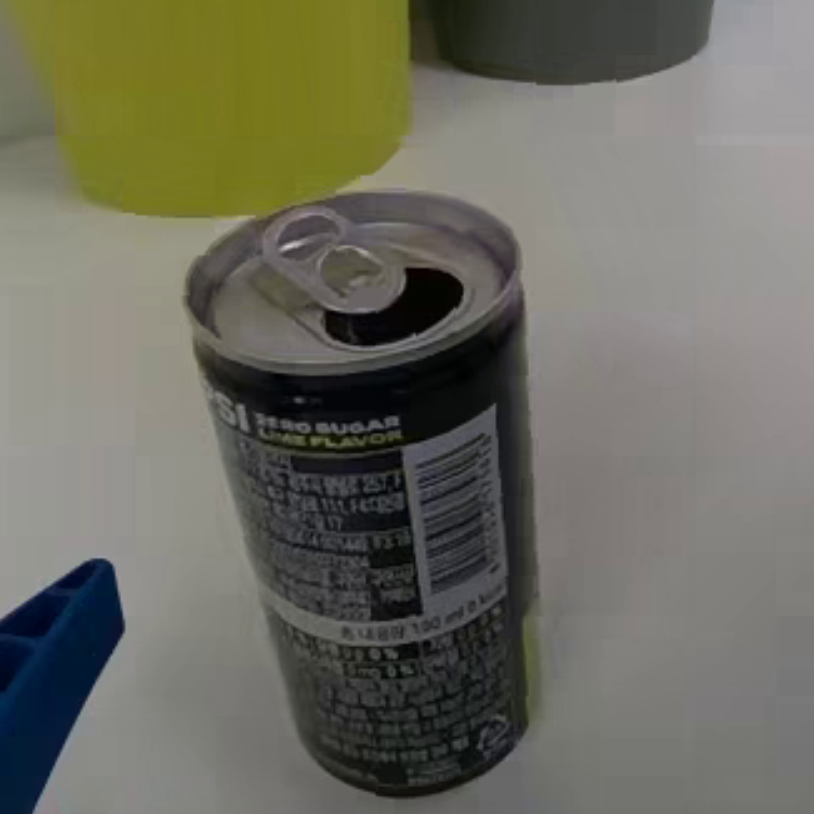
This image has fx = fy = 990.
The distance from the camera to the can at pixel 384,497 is 14 cm.
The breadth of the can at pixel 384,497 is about 5 cm.
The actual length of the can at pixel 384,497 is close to 11 cm.
